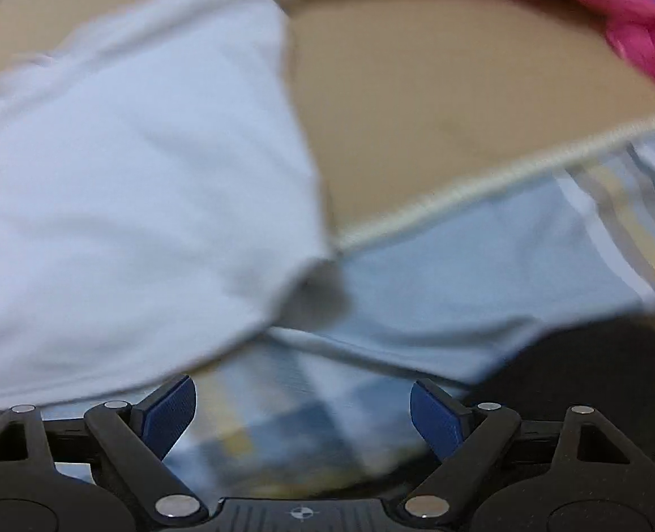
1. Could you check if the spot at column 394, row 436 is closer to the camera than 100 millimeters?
no
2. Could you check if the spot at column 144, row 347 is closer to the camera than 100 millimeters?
no
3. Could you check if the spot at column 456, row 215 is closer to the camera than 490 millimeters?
yes
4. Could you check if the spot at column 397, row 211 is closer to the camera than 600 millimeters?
yes
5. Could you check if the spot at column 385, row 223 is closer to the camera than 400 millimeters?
yes
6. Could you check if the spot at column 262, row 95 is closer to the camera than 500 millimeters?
yes
